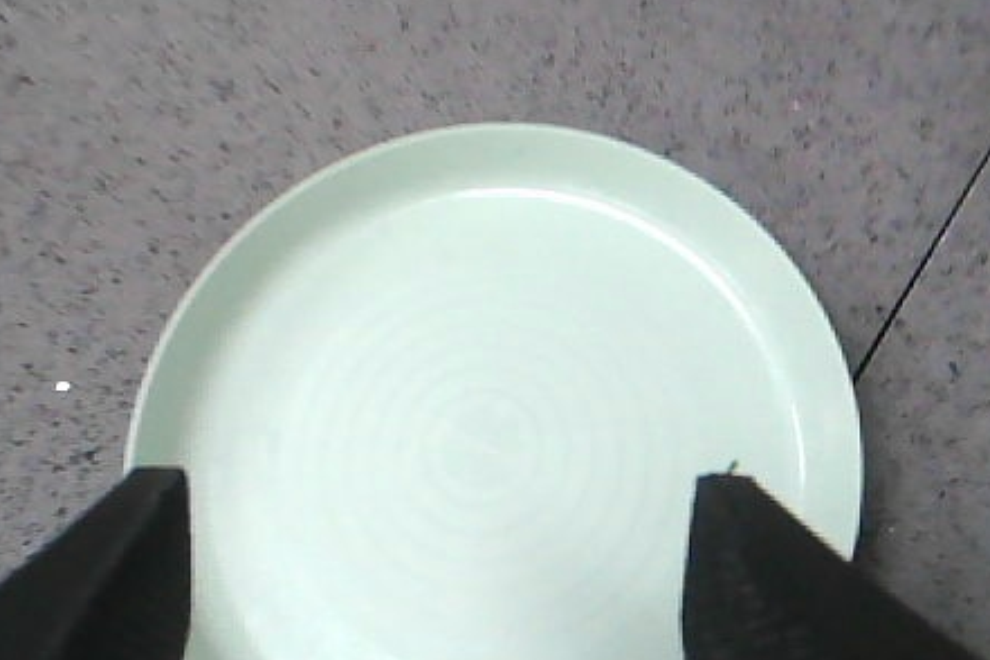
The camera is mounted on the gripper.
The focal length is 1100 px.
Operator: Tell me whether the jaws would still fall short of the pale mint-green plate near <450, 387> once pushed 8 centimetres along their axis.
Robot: yes
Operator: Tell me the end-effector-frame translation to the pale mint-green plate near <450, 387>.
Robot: right: 0.4 centimetres; down: 7.4 centimetres; forward: 18.4 centimetres
